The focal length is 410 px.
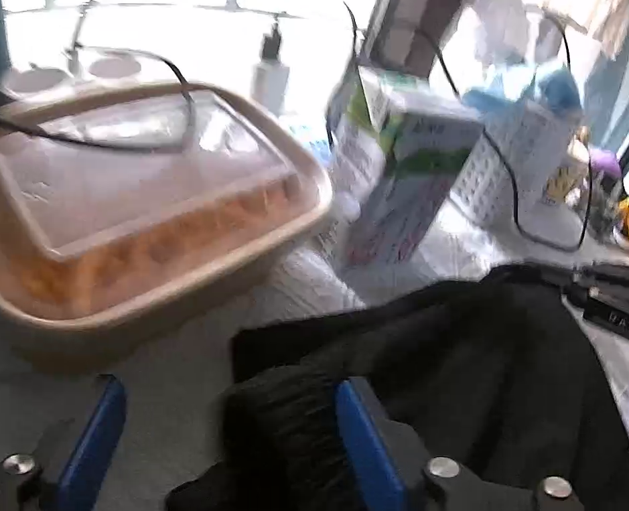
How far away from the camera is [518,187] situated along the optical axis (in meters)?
0.310

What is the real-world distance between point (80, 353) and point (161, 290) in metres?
0.041

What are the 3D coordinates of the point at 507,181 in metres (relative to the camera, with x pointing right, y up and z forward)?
(0.157, 0.059, 0.303)

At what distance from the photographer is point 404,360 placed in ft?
0.559

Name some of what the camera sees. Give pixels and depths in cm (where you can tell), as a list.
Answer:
- black pants (470, 372)
- ribbed waistband (289, 453)
- beige lidded food container (128, 211): 13.3 cm

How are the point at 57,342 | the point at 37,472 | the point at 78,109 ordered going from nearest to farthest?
the point at 37,472 < the point at 57,342 < the point at 78,109

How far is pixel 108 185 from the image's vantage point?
5.37 inches

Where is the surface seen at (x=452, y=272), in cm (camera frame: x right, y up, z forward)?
(9.6, -1.0, 27.5)

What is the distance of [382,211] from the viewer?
0.216 meters

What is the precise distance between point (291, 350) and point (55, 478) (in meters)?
0.129

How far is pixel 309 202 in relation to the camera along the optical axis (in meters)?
0.186

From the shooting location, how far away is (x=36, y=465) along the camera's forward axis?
0.201ft

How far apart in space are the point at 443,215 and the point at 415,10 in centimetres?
19.7

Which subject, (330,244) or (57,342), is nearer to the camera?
(57,342)

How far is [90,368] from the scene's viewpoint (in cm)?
14.1

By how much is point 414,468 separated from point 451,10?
0.382 meters

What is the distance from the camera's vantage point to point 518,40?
11.90 inches

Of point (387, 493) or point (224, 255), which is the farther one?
point (224, 255)
